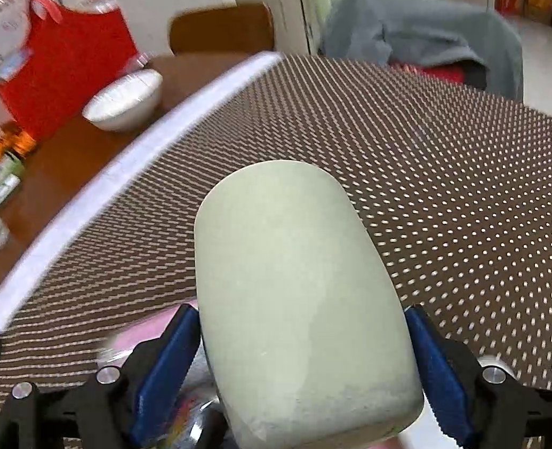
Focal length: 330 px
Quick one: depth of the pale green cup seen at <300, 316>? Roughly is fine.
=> around 0.09 m
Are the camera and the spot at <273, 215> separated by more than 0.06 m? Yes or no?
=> yes
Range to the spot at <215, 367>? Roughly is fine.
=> around 0.10 m
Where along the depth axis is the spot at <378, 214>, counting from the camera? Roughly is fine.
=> around 0.32 m
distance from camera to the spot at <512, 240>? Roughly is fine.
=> around 0.27 m
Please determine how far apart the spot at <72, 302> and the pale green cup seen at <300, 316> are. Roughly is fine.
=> around 0.36 m
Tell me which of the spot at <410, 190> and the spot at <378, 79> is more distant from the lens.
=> the spot at <378, 79>
